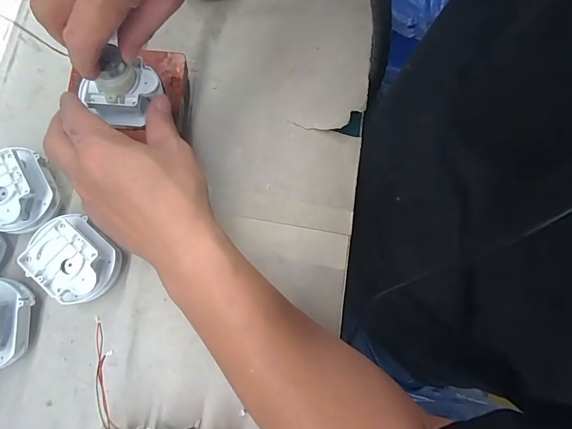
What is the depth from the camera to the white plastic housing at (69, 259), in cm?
28.3
